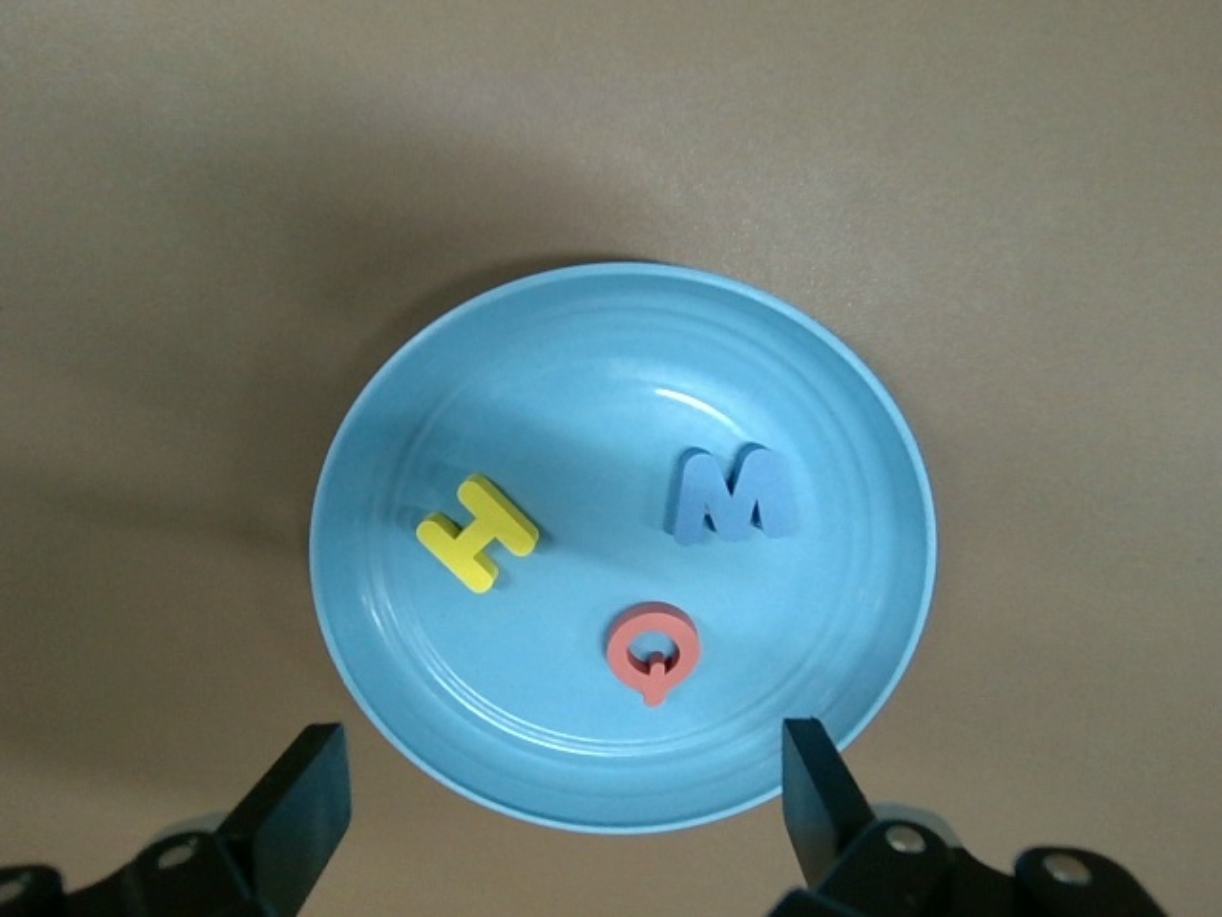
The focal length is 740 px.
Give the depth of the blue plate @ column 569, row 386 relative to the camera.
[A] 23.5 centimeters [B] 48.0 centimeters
A

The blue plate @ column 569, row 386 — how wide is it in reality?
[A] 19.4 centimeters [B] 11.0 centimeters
A

